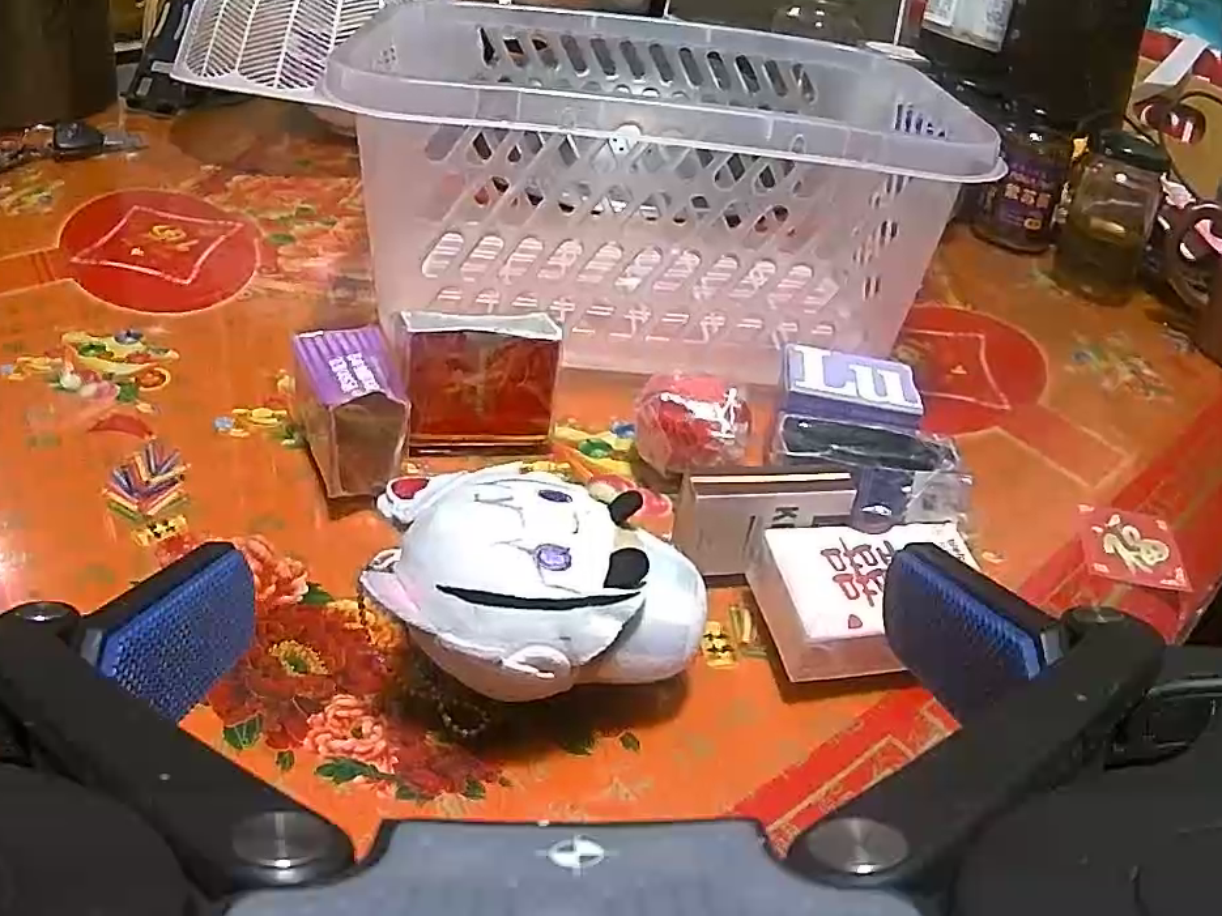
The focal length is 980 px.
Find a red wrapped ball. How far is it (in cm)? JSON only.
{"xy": [692, 422], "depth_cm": 35.7}
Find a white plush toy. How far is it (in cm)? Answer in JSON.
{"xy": [541, 586], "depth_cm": 24.1}
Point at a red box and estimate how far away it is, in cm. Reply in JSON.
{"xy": [482, 376], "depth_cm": 36.3}
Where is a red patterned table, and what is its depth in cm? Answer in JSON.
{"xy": [45, 344], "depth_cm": 41.0}
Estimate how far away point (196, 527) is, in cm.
32.0
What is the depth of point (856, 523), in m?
0.32
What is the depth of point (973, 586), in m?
0.12
